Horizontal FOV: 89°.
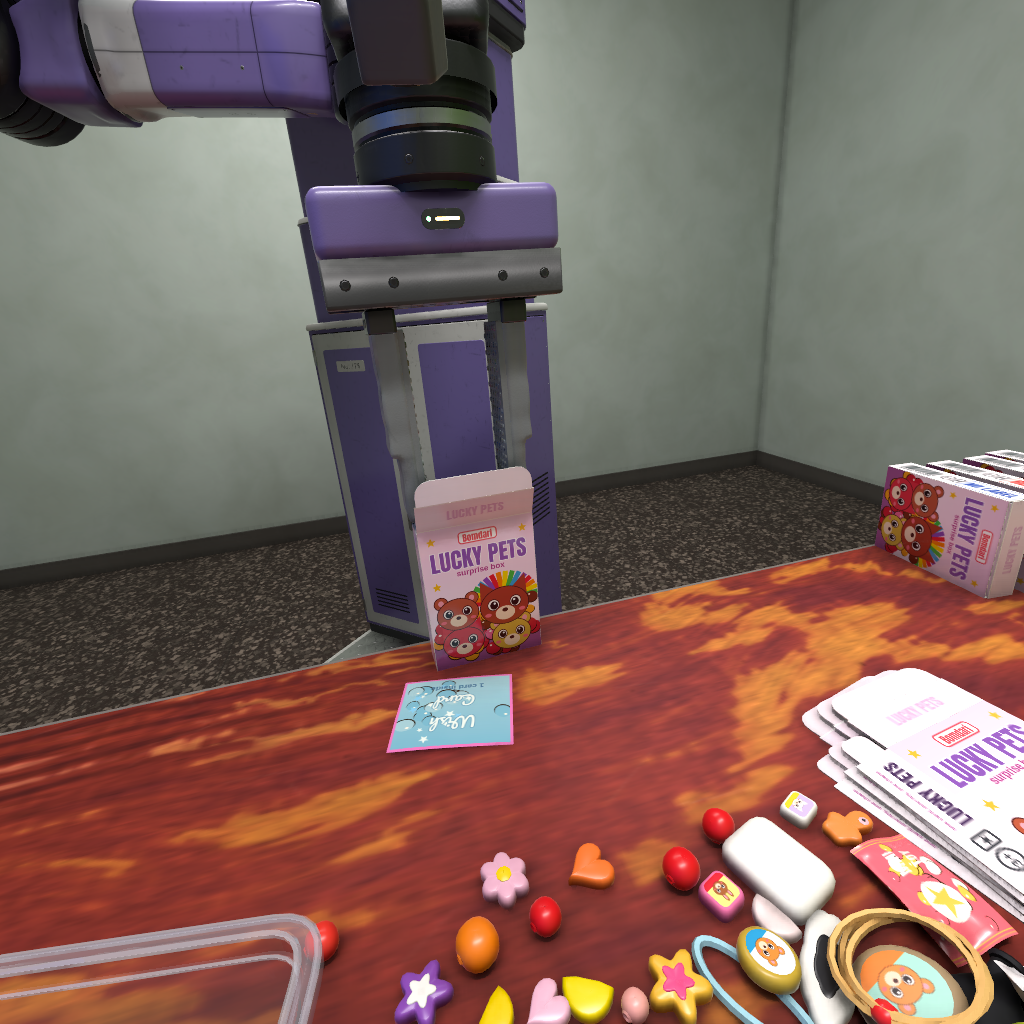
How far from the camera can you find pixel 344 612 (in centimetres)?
187.1

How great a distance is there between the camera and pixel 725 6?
2.340 metres

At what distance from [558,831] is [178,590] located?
240.4 cm

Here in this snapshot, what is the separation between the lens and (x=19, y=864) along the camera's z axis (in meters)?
0.211

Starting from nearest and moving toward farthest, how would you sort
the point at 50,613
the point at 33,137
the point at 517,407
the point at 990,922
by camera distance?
the point at 990,922, the point at 517,407, the point at 33,137, the point at 50,613

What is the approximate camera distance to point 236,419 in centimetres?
234.6

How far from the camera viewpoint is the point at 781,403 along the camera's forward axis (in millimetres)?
2886

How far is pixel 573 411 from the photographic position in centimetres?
275.2

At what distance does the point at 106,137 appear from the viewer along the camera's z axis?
193.7cm

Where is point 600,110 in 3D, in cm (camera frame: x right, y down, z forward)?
(39.7, -180.1, 233.9)

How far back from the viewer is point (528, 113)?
2270 millimetres

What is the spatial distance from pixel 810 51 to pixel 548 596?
2.881m

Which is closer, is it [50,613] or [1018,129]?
[1018,129]

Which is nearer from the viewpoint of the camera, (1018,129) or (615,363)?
(1018,129)

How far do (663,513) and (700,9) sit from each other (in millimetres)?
2253

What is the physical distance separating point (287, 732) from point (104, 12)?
63.5 centimetres

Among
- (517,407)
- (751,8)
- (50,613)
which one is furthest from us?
(751,8)

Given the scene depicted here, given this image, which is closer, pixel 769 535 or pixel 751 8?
pixel 769 535

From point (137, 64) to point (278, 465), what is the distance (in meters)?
2.125

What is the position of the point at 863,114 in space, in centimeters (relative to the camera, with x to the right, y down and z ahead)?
(147.2, -166.5, 218.4)

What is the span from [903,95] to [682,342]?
120.8 centimetres

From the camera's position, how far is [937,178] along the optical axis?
195.4cm

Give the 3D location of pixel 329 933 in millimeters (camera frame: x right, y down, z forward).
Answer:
(-59, 136, 168)
